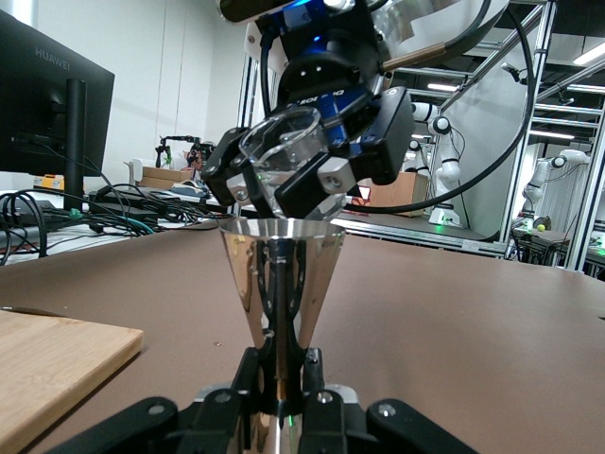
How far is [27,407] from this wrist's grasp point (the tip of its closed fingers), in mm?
168

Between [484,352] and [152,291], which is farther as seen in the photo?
[152,291]

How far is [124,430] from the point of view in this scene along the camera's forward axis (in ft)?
0.33

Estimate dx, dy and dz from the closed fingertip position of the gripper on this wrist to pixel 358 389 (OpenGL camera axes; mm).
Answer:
(56, -76, -154)

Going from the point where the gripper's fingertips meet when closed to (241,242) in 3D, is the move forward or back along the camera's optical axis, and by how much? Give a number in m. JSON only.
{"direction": "back", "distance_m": 0.050}

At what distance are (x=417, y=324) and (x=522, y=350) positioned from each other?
0.13 metres

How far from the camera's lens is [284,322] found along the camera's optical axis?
12.0cm

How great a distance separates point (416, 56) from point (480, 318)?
0.45 m

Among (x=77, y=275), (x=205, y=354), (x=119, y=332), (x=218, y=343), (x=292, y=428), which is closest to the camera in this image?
(x=292, y=428)

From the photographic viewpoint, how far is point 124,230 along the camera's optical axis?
0.86 m

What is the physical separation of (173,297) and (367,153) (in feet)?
1.18

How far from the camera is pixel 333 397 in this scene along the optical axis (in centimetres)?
11.8

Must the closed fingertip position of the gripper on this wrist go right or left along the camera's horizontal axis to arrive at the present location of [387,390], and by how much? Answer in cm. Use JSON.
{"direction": "right", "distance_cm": 8.2}

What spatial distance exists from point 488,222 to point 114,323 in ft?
7.01

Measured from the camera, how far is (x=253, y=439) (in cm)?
13.5

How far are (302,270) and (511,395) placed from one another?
33.2 cm

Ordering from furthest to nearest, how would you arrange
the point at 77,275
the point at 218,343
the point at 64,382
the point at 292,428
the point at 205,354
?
the point at 77,275 → the point at 218,343 → the point at 205,354 → the point at 64,382 → the point at 292,428

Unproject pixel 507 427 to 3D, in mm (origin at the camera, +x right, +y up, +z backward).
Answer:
(162, -157, -291)

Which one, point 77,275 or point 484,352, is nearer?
point 484,352

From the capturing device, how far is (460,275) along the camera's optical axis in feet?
2.92

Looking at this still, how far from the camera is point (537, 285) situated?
35.51 inches

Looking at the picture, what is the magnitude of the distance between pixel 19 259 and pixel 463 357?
0.63m

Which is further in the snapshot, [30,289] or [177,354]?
[30,289]

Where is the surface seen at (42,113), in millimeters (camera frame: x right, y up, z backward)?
(-614, 274, -845)

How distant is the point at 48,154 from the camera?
88.3 cm

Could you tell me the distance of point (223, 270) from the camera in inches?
24.91

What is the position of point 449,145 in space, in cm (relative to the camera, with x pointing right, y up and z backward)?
(97.8, 58.3, -248.3)
